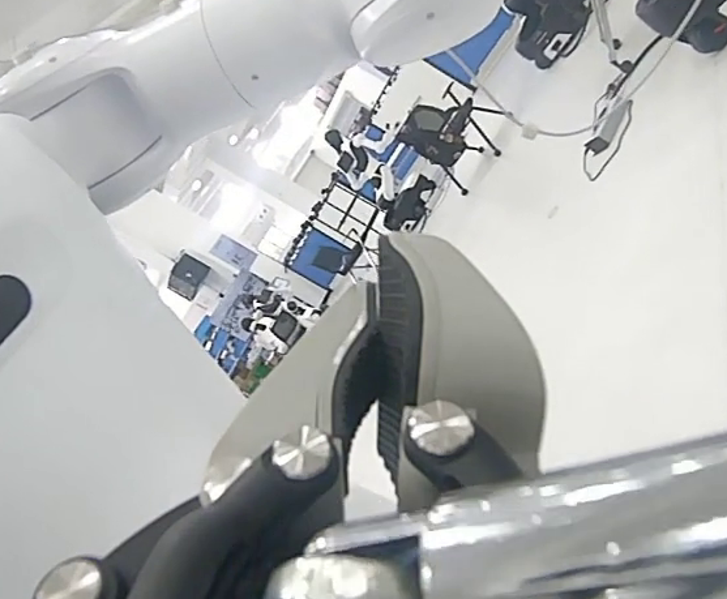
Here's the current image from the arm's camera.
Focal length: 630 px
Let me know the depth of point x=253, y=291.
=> approx. 5.12 meters
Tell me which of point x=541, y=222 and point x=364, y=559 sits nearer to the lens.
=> point x=364, y=559
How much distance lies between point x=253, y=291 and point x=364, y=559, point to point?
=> approx. 5.13 meters
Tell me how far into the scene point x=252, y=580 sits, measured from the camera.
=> approx. 0.07 meters
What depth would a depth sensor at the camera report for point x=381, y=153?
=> approx. 4.97 meters
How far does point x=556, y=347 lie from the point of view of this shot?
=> approx. 2.31 meters
